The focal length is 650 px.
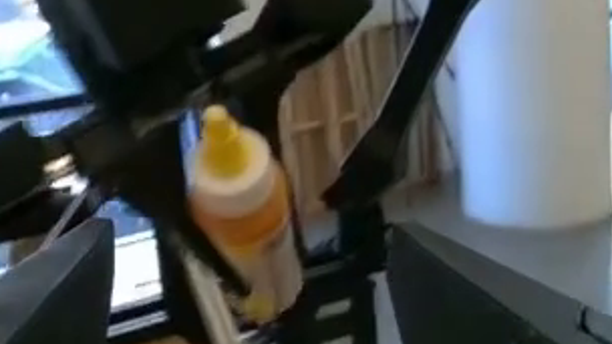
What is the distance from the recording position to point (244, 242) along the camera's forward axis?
22.2cm

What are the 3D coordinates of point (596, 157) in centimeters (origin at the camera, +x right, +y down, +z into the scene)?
(137.7, -7.7, 343.9)

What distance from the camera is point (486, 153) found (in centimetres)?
337.8

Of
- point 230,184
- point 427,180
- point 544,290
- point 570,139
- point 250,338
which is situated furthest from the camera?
point 427,180

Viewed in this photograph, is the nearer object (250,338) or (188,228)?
(188,228)

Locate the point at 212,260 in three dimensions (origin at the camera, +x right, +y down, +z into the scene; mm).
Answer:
(-37, 34, 250)

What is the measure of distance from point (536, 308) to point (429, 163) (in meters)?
3.77

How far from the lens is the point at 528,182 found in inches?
129.78

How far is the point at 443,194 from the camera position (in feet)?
12.48

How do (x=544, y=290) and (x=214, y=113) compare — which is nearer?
(x=544, y=290)

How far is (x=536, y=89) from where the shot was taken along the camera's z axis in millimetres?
3180

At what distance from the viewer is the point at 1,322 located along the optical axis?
6.5cm

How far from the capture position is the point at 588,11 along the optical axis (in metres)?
3.23

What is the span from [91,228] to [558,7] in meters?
3.34

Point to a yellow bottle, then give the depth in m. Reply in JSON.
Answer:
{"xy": [240, 204], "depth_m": 0.209}

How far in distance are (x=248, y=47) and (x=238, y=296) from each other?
0.10m

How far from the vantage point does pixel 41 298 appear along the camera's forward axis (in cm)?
7.1

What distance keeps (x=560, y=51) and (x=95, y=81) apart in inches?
127.03
